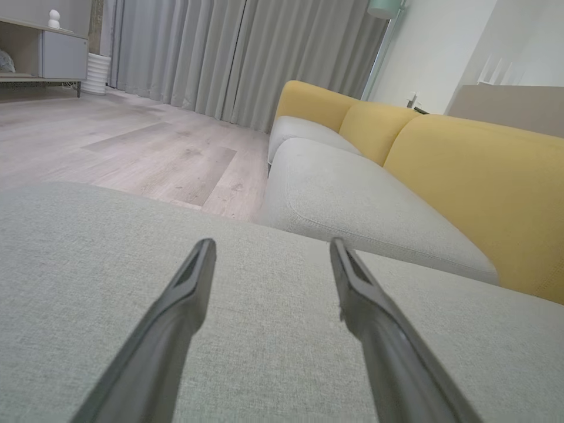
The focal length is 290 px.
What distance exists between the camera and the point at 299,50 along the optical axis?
326.1 cm

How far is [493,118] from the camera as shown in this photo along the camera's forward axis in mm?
1361

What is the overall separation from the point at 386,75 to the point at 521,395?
310.2 cm

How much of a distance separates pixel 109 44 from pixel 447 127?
3600 mm

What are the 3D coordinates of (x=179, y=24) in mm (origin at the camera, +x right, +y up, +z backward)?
(-1121, 2043, -3126)

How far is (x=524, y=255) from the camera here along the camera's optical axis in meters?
0.70

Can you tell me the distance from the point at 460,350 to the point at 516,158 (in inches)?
30.92

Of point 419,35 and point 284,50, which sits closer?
point 419,35

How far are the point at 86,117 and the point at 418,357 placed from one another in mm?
2432

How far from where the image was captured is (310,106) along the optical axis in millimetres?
2726

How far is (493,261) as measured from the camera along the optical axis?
770 millimetres

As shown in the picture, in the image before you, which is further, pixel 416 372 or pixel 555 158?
pixel 555 158

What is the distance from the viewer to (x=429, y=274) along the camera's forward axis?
0.45 m

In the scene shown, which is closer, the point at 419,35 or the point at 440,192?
the point at 440,192

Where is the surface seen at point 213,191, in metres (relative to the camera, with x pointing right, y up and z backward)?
(-0.345, 0.099, -1.436)

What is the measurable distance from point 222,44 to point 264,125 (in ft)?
3.22

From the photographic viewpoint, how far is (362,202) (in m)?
0.72

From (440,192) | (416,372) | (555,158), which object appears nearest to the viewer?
(416,372)

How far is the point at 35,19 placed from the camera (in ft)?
6.87

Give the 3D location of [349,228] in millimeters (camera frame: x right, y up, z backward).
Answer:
(144, -37, -619)

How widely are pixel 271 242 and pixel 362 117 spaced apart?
2056 millimetres

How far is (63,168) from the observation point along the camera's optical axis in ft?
3.84

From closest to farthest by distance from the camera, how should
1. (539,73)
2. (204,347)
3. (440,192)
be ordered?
(204,347) < (440,192) < (539,73)
